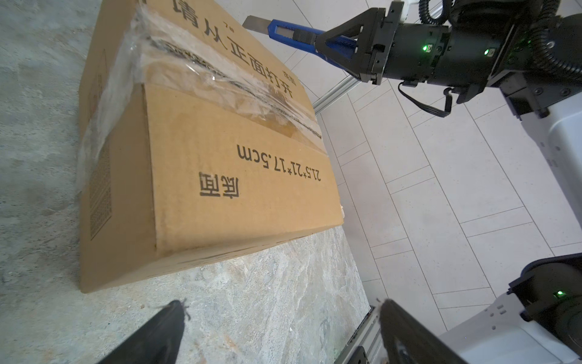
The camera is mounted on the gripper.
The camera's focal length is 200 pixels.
Pushing the blade at x=257, y=24 to the box at x=207, y=181 moves it, in depth from the camera, closer
The way the box at x=207, y=181 must go, vertically in the frame, to land at the blade at x=257, y=24 is up.
Horizontal side of the box at x=207, y=181 where the fingertips appear: right
The gripper lines up with the blade at x=257, y=24 by moving to the left.
